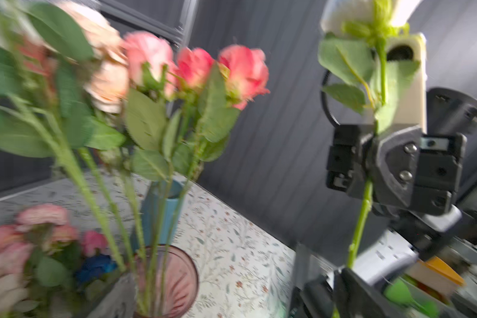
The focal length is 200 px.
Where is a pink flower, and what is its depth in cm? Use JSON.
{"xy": [245, 68], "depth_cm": 24.5}
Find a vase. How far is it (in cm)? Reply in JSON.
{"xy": [180, 299], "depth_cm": 27.0}
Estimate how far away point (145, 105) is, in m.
0.23
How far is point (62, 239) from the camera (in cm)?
40.2
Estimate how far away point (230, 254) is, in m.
0.61
